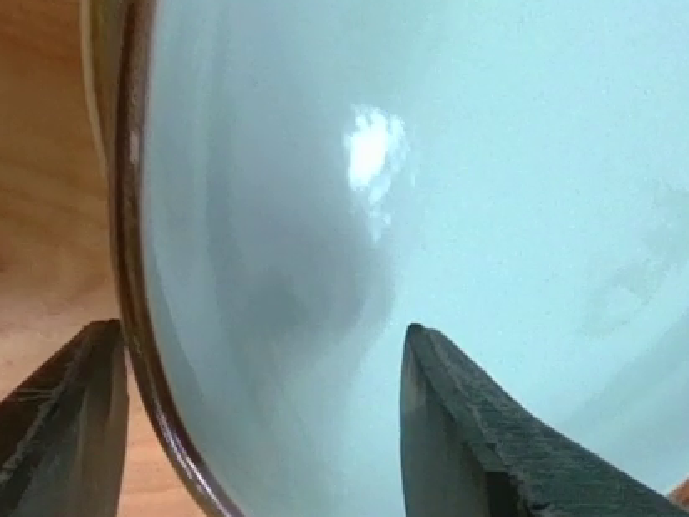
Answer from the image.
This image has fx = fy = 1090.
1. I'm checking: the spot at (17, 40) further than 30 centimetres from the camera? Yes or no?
No.
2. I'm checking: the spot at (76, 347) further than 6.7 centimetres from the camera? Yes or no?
Yes.
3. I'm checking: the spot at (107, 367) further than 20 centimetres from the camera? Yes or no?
No.
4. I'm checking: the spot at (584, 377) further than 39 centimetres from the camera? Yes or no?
No.
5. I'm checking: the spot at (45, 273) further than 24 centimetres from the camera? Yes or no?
No.
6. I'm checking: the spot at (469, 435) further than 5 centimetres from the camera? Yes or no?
Yes.
